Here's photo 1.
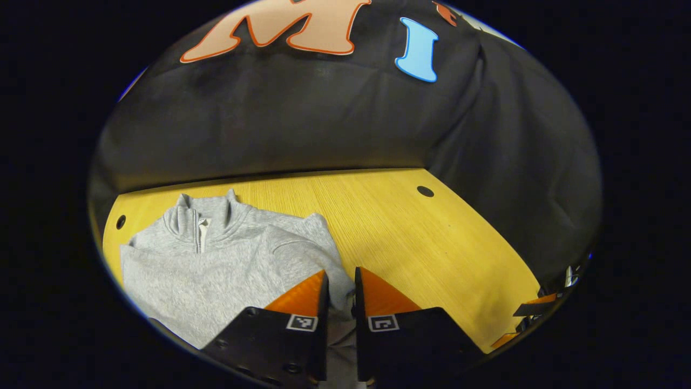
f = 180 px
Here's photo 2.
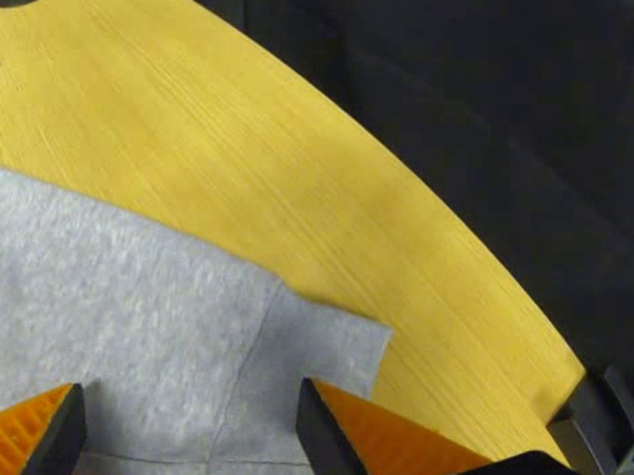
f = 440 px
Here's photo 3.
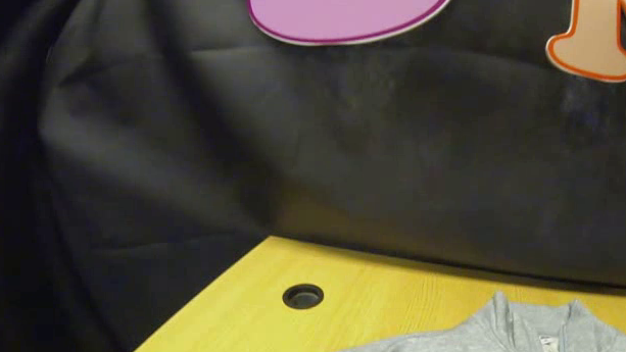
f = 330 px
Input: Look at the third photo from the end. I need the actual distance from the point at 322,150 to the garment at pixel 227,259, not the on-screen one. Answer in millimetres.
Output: The distance is about 265 mm.
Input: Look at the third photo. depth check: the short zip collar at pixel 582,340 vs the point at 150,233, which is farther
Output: I think the point at 150,233.
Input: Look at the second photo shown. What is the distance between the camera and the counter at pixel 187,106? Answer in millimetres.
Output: Approximately 245 mm.
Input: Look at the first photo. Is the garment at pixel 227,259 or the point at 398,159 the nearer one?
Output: The nearer one is the garment at pixel 227,259.
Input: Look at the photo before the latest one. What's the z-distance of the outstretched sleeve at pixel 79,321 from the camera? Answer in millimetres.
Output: The camera is 153 mm from the outstretched sleeve at pixel 79,321.
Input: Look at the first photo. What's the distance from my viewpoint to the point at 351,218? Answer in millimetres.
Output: Around 288 mm.
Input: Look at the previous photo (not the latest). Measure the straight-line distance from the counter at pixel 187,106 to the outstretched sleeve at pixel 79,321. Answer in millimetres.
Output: That's roughly 163 mm.
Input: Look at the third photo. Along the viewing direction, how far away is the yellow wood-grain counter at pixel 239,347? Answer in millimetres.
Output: Close to 281 mm.
